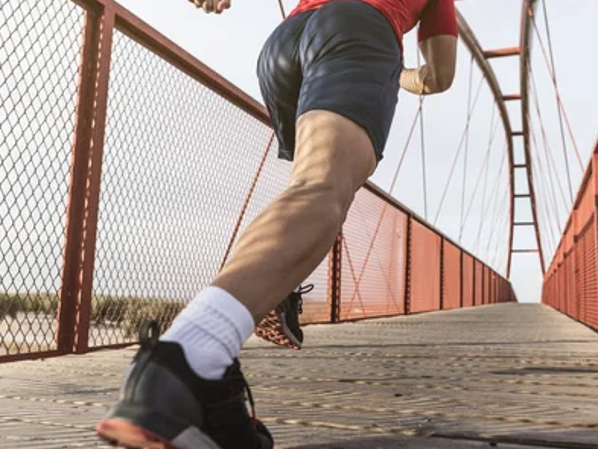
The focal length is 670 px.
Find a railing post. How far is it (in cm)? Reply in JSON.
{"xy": [85, 183], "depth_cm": 229.7}
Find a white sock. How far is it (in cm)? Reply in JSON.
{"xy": [212, 332], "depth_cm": 80.5}
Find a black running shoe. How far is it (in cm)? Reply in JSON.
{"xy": [187, 417], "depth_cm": 75.1}
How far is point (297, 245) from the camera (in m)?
0.906
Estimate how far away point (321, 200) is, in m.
0.959
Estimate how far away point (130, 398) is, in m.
0.739
